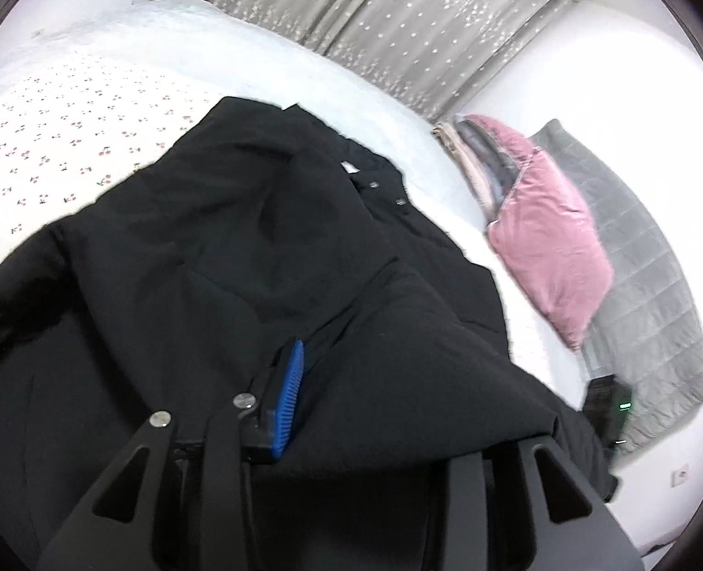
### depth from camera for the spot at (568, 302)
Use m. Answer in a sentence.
The camera is 0.693 m from the spot at (568, 302).

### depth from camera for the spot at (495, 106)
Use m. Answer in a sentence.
The camera is 1.771 m from the spot at (495, 106).

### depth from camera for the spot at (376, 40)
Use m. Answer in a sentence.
The camera is 1.526 m from the spot at (376, 40).

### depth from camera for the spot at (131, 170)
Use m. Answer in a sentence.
The camera is 0.190 m from the spot at (131, 170).

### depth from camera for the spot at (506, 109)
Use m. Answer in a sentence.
The camera is 1.673 m from the spot at (506, 109).

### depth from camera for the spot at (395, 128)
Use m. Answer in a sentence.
The camera is 0.776 m from the spot at (395, 128).

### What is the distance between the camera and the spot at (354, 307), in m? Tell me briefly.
0.184 m, roughly.

